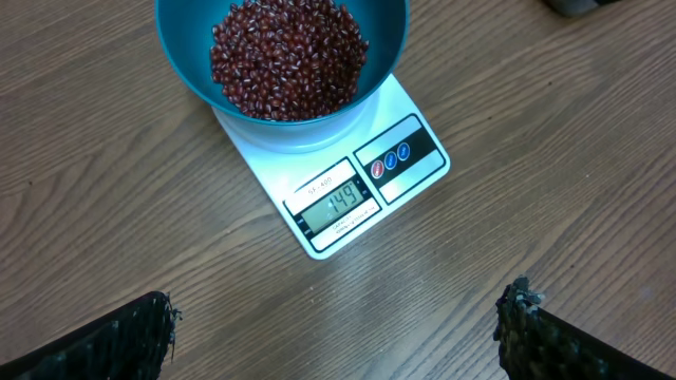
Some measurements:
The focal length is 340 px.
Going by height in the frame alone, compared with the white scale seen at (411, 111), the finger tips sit lower.
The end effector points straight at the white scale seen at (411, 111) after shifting 6.4 cm right and 0.2 cm up.
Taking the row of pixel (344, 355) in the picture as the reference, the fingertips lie above it.
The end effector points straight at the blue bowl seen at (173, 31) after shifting 11.1 cm left and 6.8 cm up.
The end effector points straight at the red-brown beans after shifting 4.1 cm left and 4.8 cm up.
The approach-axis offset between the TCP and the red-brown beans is 21.0 cm.
